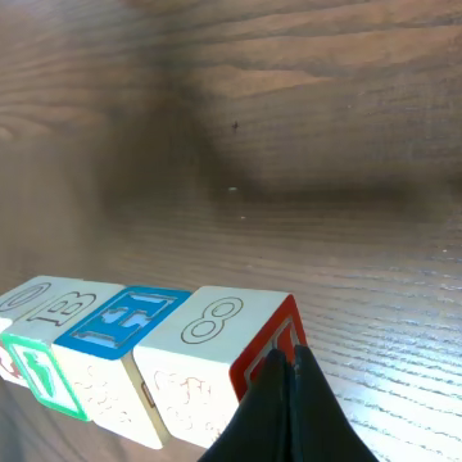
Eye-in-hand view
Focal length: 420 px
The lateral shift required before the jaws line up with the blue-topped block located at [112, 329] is 4.5 cm to the left.
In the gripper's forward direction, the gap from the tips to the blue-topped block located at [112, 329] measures 1.9 cm.
